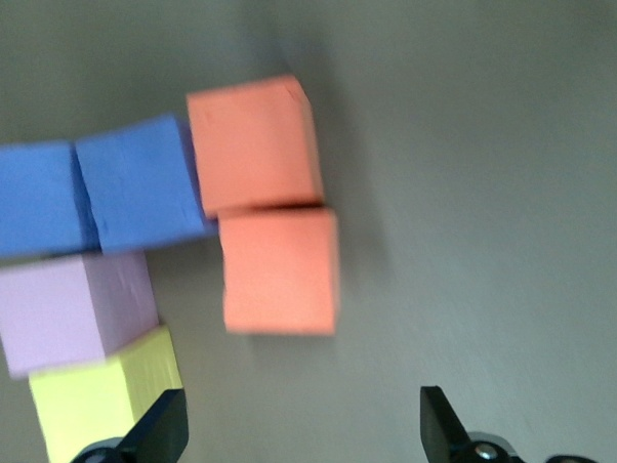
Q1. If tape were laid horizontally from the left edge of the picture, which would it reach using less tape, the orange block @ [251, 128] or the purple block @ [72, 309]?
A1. the purple block

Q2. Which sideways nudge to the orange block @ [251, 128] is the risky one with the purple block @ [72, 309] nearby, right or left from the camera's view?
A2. left

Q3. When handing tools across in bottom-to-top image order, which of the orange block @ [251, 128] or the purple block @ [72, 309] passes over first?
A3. the purple block

